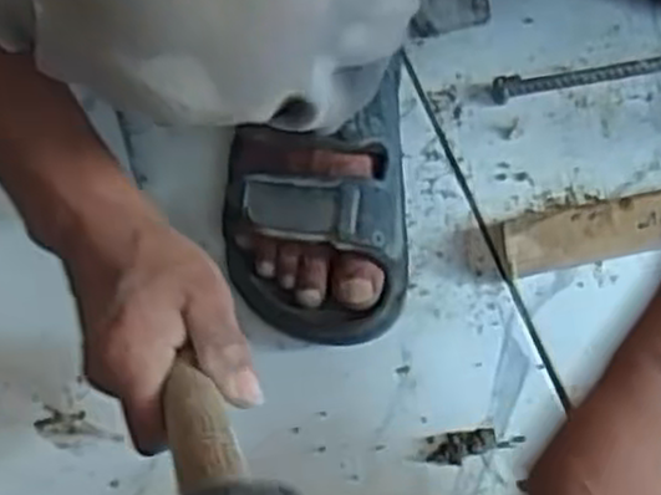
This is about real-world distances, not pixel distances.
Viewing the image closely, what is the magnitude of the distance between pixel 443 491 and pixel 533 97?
285mm

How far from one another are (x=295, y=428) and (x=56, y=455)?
0.134 m

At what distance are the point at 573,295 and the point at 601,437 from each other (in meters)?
0.181

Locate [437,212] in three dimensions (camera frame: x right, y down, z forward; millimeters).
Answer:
(72, -23, 607)

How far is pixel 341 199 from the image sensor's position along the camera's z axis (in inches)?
21.76

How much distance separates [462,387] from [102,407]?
0.210 meters

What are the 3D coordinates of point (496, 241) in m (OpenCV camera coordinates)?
(0.109, -0.004, 0.590)

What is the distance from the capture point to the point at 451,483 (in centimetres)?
51.8

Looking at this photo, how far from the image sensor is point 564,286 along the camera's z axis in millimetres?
565

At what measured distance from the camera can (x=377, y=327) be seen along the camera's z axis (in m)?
0.548

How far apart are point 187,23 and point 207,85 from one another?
0.082ft

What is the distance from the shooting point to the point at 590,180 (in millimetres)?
598

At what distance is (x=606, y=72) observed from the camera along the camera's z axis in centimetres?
63.8

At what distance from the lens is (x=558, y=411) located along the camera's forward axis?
52.5 centimetres

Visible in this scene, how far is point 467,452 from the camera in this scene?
523 millimetres

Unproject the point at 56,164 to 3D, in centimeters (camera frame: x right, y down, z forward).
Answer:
(-11.9, -3.6, 44.7)

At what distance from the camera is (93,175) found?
1.486 feet
